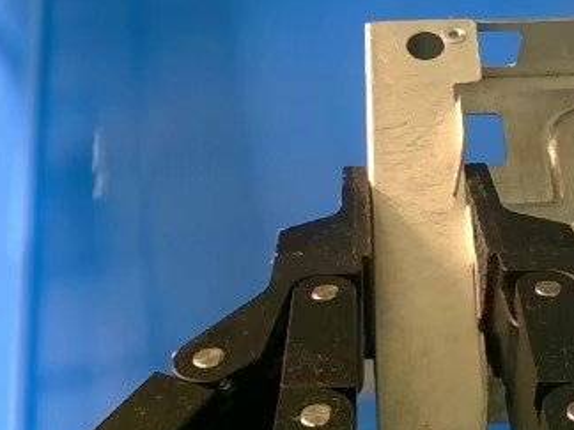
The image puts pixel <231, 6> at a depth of two hundred eighty-nine millimetres.
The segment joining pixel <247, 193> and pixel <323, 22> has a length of seventy-four millimetres.
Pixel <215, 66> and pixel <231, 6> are twenty-eight millimetres apart.
